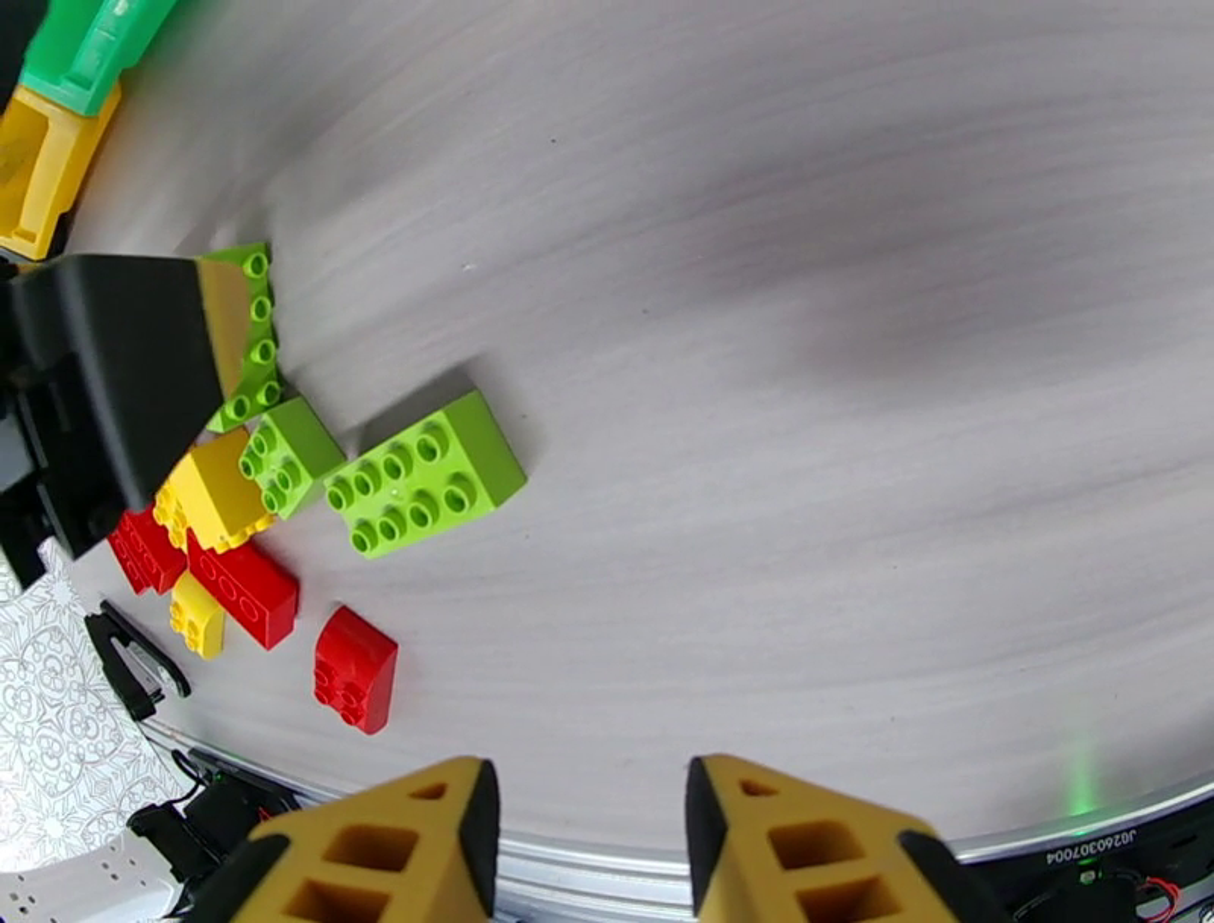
Input: So the gripper opens to 20 millimetres. Is the green brick at (x=448, y=469) narrow enough for it? Yes or no?
Output: no
Input: hey, quick one: which side does the smaller lime brick at (x=293, y=453) need to scoot toward to be centred horizontally in the picture?
Output: right
